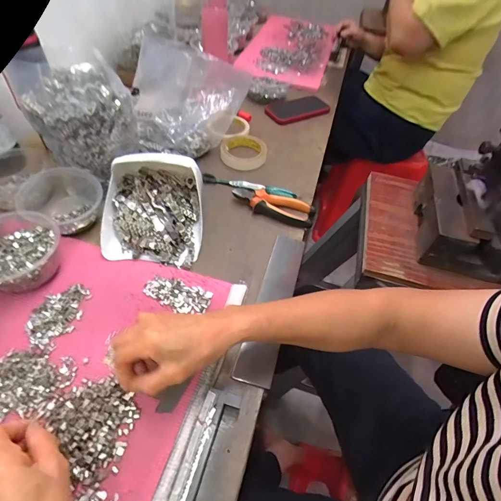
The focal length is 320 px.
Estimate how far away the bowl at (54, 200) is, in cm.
51.2
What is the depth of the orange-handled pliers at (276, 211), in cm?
58.2
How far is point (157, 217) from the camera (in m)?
0.469
